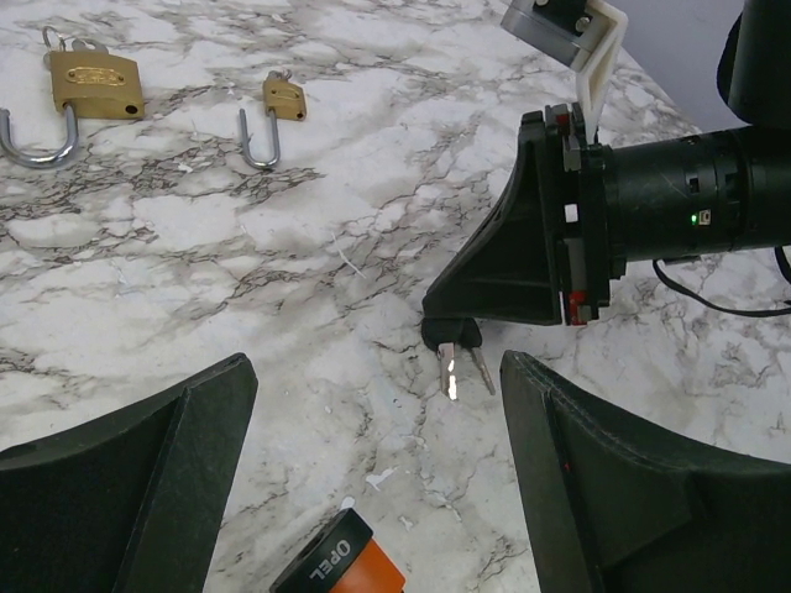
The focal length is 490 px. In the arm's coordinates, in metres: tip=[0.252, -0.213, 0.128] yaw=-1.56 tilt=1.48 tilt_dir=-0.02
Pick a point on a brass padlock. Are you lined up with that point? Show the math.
Brass padlock: pixel (97, 83)
Going straight down, the gripper lands at: (303, 466)
Gap right in the picture ≈ -0.156 m
Gap up in the picture ≈ 0.209 m
Picture right, in the arm's axes = (cos(yaw), sin(yaw)) = (cos(-1.56), sin(-1.56)) = (0.011, -1.000)
Picture up, in the arm's axes = (-sin(yaw), cos(yaw)) = (1.000, 0.011)
Move = gap right * picture right + gap up * picture up = -0.156 * (0.011, -1.000) + 0.209 * (1.000, 0.011) = (0.207, 0.158) m
Goal = tip + move = (0.252, -0.213) + (0.207, 0.158) = (0.459, -0.055) m
Distance to move = sqrt(0.207^2 + 0.158^2) = 0.260 m
Lined up (within 0.02 m)? 0.260 >= 0.02, so no
